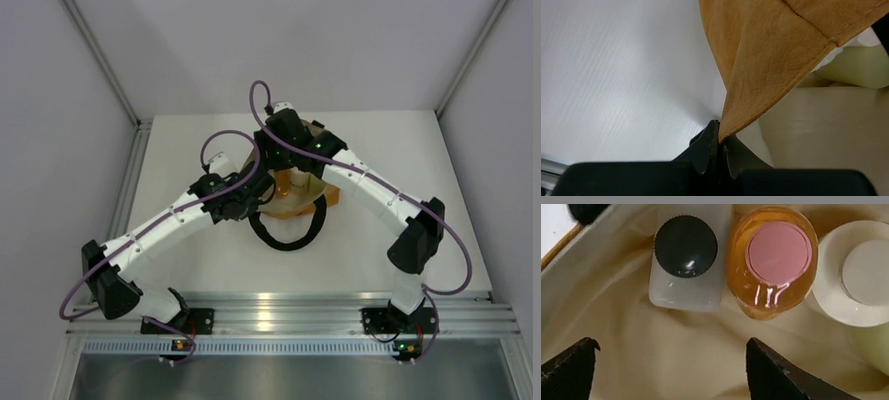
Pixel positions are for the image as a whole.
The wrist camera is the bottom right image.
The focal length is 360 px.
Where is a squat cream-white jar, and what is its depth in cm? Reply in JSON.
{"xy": [868, 274], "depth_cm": 20.6}
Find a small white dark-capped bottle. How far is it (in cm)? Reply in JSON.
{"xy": [687, 252], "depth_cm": 20.4}
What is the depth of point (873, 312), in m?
0.226
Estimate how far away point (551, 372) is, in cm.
10.4
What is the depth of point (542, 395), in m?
0.092
